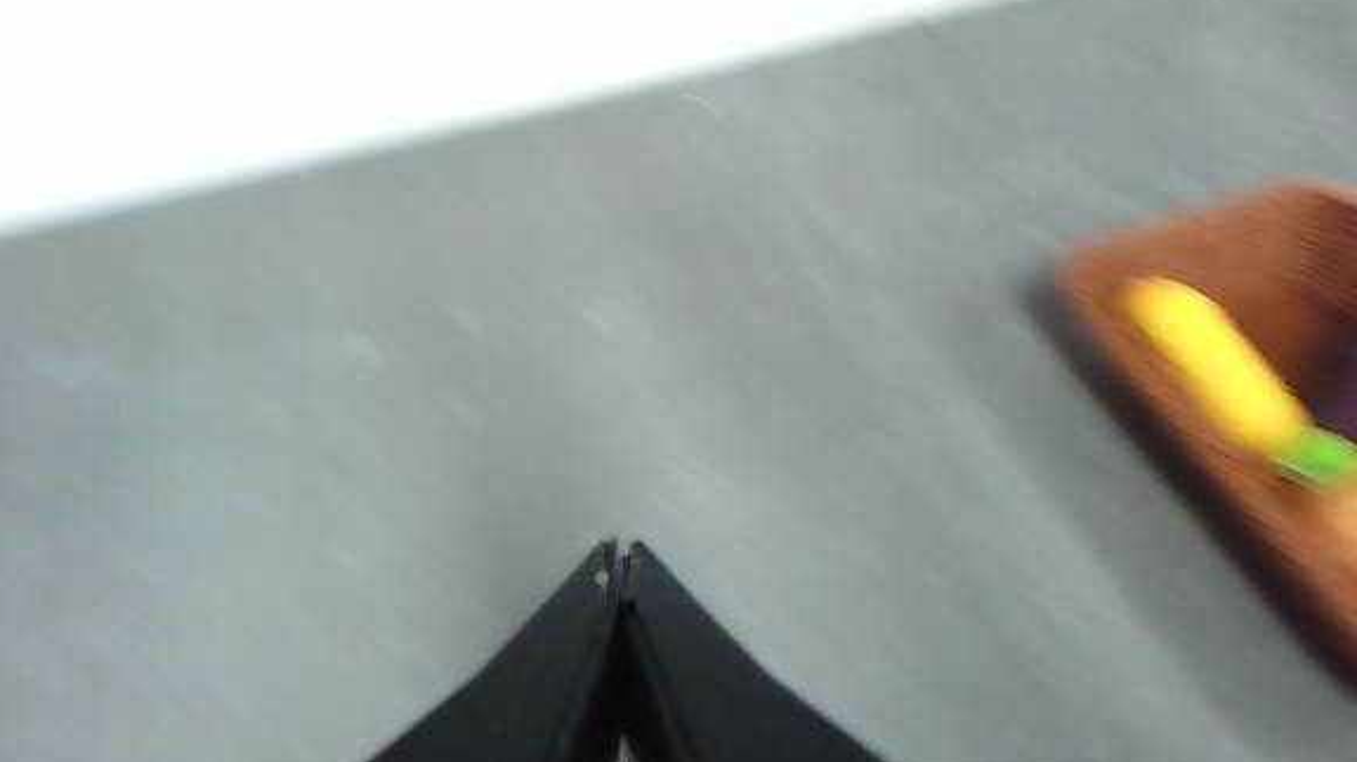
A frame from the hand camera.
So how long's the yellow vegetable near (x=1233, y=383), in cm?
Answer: A ruler laid along the yellow vegetable near (x=1233, y=383) would read about 12.3 centimeters.
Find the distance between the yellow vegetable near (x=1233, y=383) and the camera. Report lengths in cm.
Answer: The camera depth at the yellow vegetable near (x=1233, y=383) is 55.0 centimeters.
